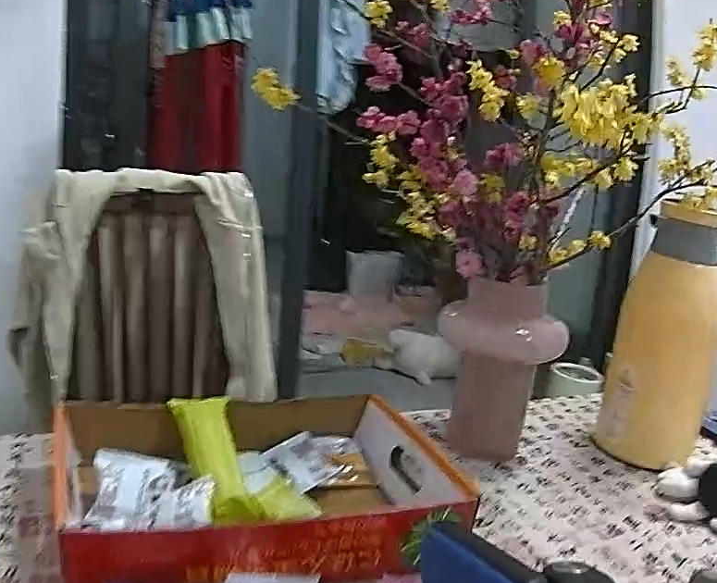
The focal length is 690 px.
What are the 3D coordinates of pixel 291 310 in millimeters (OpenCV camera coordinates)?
(-216, 61, 2248)

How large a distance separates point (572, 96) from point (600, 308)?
2570 millimetres

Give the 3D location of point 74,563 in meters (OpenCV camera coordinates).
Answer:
(-0.182, 0.179, 0.403)

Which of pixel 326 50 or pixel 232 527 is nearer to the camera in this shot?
pixel 232 527

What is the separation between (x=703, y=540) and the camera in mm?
605

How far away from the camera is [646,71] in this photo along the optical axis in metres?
2.675

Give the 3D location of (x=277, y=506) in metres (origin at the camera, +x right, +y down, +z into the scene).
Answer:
(-0.065, 0.181, 0.562)

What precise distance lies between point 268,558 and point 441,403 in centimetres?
243.1

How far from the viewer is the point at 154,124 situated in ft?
4.854

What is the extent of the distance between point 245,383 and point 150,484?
937 millimetres

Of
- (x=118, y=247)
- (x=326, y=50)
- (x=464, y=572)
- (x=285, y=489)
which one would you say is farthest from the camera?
(x=326, y=50)

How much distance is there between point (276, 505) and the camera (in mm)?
562

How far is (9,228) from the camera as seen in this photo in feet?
5.548

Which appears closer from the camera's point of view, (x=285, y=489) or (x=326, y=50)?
(x=285, y=489)

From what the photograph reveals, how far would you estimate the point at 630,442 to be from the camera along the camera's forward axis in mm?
763

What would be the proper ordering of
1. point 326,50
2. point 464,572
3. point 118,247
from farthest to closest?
point 326,50, point 118,247, point 464,572

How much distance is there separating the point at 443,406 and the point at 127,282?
68.24 inches

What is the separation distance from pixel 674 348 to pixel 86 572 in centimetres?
64.8

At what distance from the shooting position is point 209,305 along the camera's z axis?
1435 millimetres

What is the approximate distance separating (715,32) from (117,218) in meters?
1.144

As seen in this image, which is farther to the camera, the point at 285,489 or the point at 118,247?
the point at 118,247

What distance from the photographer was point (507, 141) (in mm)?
686

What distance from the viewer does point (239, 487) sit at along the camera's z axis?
0.554m
